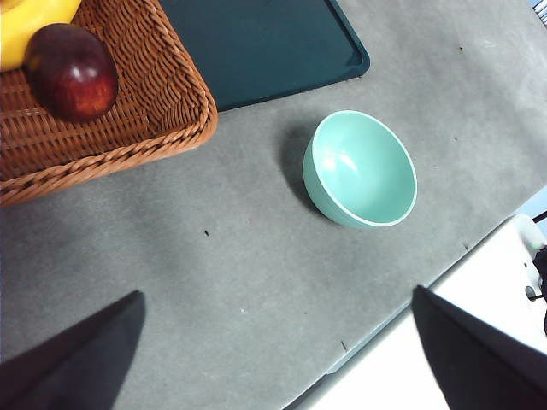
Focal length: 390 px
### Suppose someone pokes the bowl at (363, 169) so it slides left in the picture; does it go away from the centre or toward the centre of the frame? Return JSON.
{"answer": "toward the centre"}

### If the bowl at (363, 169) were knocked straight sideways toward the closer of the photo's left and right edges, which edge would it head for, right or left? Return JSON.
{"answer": "right"}

